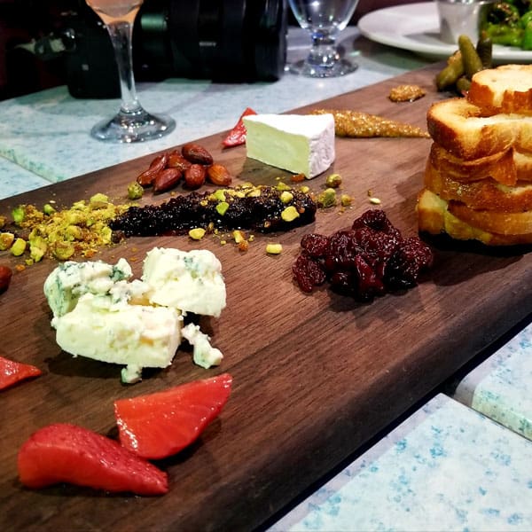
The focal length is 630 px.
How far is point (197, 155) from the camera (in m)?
0.401
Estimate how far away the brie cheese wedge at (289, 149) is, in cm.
39.4
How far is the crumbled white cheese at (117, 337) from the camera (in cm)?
23.4
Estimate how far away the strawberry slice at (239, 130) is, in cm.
43.8
